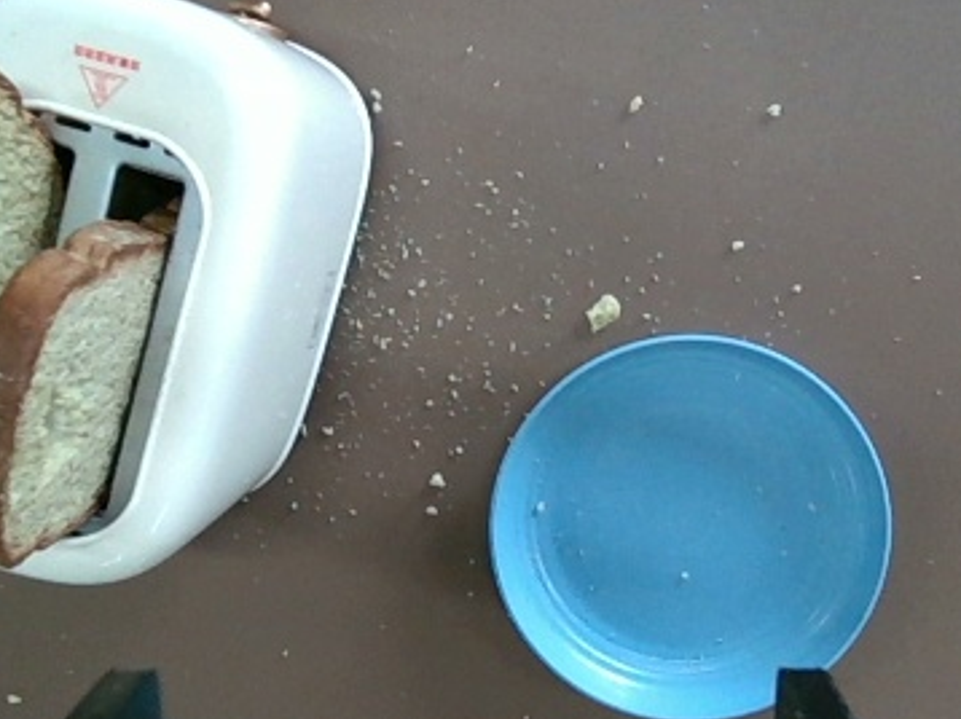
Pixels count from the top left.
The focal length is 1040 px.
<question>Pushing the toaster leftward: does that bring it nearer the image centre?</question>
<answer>no</answer>
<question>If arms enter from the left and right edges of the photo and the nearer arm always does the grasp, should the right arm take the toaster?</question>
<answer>no</answer>
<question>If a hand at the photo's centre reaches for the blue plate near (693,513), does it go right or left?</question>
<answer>right</answer>
